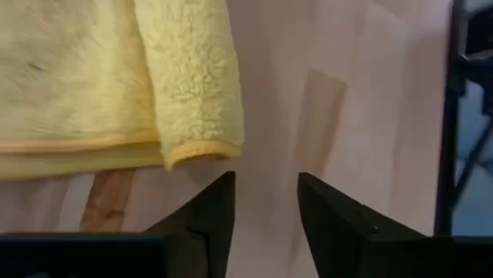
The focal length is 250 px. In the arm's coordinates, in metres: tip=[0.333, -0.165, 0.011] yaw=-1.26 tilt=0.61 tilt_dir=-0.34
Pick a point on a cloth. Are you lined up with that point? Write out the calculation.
Cloth: at (120, 78)
Where the gripper would land if it went straight down: (253, 183)
Offset right in the image ≈ -0.063 m
Offset up in the image ≈ 0.043 m
Image right, in the arm's axes = (cos(yaw), sin(yaw)) = (cos(-1.26), sin(-1.26)) = (0.306, -0.952)
Image up, in the arm's axes = (-sin(yaw), cos(yaw)) = (0.952, 0.306)
Move = offset right * image right + offset up * image up = -0.063 * (0.306, -0.952) + 0.043 * (0.952, 0.306) = (0.022, 0.073) m
Target = tip + move = (0.333, -0.165) + (0.022, 0.073) = (0.355, -0.092) m
Length of the move = sqrt(0.022^2 + 0.073^2) = 0.076 m
Lined up (within 0.02 m)? 0.076 >= 0.02, so no
